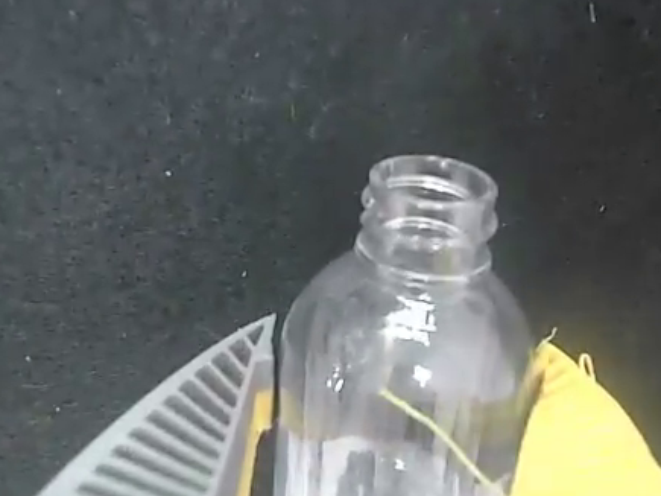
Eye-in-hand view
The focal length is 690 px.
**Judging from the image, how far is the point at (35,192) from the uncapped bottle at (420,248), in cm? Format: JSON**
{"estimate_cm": 8.0}

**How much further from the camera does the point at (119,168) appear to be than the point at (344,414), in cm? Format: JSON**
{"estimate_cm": 2.8}

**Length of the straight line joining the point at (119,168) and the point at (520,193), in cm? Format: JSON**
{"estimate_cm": 8.1}

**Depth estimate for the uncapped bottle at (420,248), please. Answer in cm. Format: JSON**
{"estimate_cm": 10.7}

